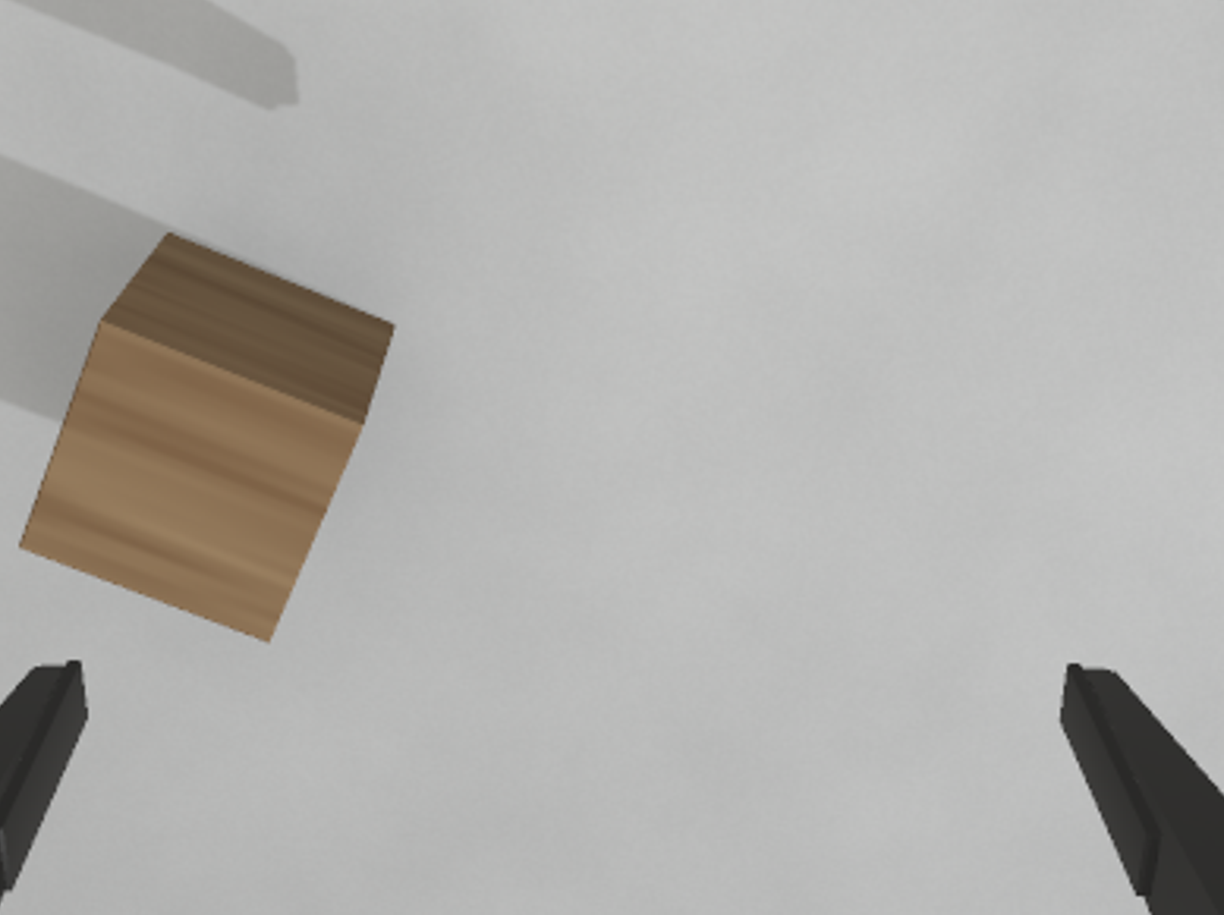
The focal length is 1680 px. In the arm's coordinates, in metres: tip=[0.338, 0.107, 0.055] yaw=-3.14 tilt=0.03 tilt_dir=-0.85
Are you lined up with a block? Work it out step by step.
Block: pixel (209, 435)
Going straight down, the gripper lands at: (583, 394)
Error right in the picture ≈ -0.040 m
Error up in the picture ≈ 0.008 m (measured in the arm's xy plane; from this camera angle, the point appears below the landing spot)
Picture right, in the arm's axes = (cos(yaw), sin(yaw)) = (cos(-3.14), sin(-3.14)) = (-1.000, -0.002)
Picture up, in the arm's axes = (-sin(yaw), cos(yaw)) = (0.002, -1.000)
Move = error right * picture right + error up * picture up = -0.040 * (-1.000, -0.002) + 0.008 * (0.002, -1.000) = (0.040, -0.008) m
Target = tip + move = (0.338, 0.107) + (0.040, -0.008) = (0.378, 0.099) m
Distance to move = sqrt(0.040^2 + (-0.008)^2) = 0.041 m
Lined up (within 0.02 m)? 0.041 >= 0.02, so no
